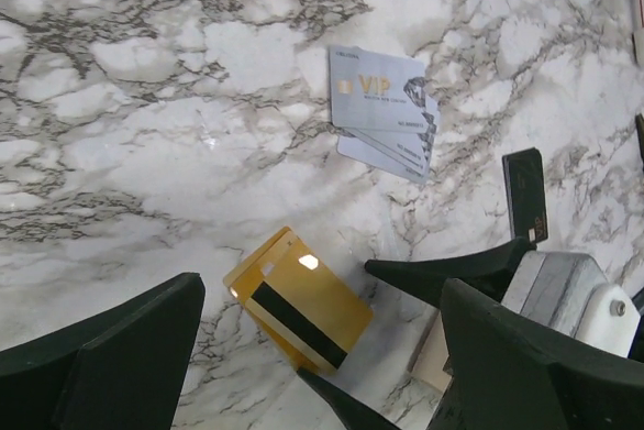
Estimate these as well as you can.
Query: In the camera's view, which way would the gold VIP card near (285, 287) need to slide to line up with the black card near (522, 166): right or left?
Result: right
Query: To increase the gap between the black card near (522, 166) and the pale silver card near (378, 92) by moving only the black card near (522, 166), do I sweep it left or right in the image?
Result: right
